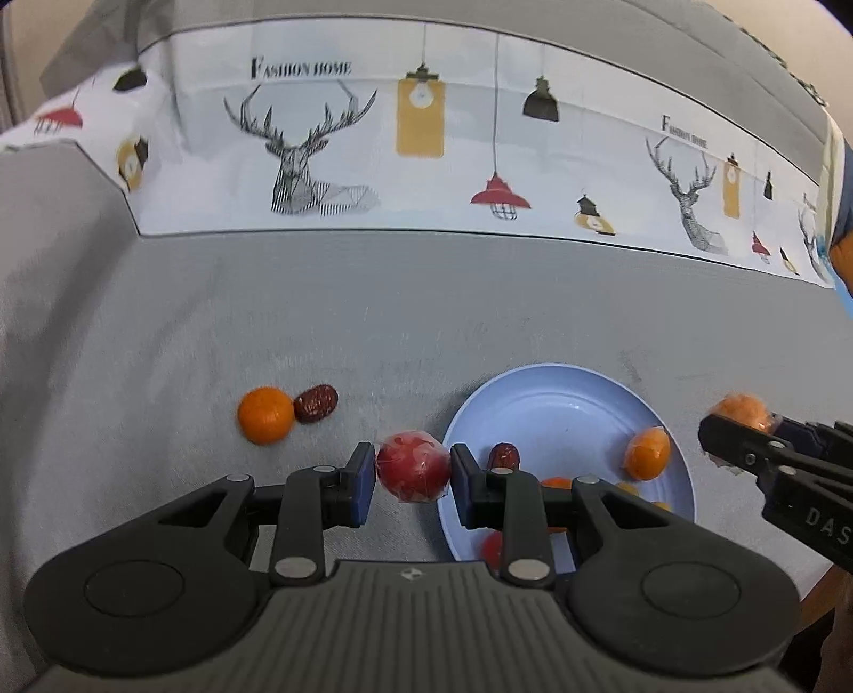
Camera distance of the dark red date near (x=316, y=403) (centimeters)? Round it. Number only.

26

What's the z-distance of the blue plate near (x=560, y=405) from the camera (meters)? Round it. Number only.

0.29

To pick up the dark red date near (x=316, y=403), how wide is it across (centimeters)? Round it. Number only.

2

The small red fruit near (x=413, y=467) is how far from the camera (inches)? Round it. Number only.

6

